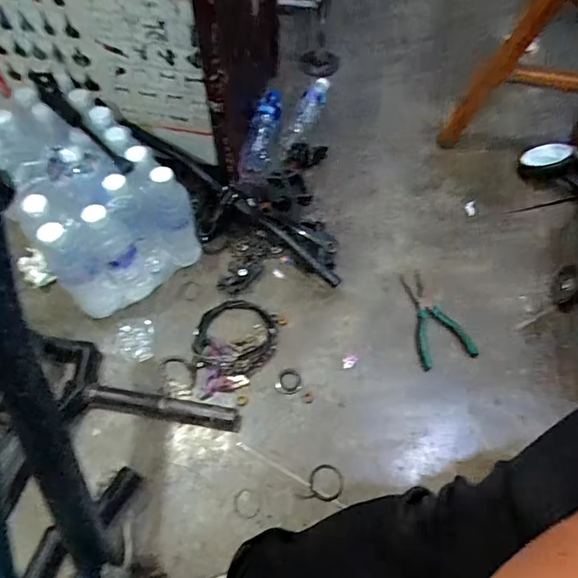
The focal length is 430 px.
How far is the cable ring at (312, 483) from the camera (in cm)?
64.7
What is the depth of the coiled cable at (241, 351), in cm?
73.8
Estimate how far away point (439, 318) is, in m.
0.78
